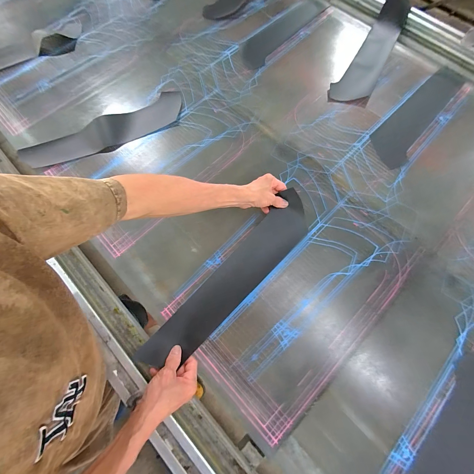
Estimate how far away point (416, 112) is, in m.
0.640
